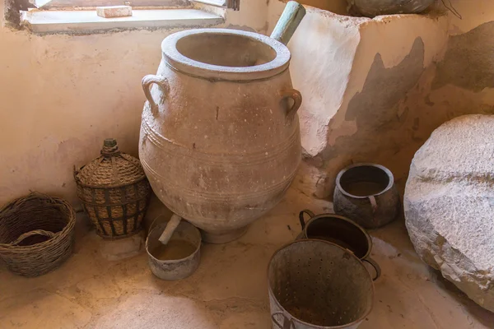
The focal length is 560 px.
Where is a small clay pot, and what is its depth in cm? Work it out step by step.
Location: (366, 195)
Edge pixels: (337, 174), (397, 216)
Size in pixels = sqrt((397 - 337)^2 + (216 - 174)^2) = 73 px
True size: about 36.0 cm
Distance = focal length * true size / size in pixels = 560 * 36.0 / 73 = 276.2 cm
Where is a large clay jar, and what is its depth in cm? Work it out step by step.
Location: (220, 127)
Edge pixels: (218, 241), (221, 29)
Size in pixels = sqrt((221 - 218)^2 + (241 - 29)^2) = 212 px
True size: about 83.8 cm
Distance = focal length * true size / size in pixels = 560 * 83.8 / 212 = 221.4 cm
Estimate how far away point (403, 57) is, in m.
2.686
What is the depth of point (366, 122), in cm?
281.7
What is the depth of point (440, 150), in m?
2.532
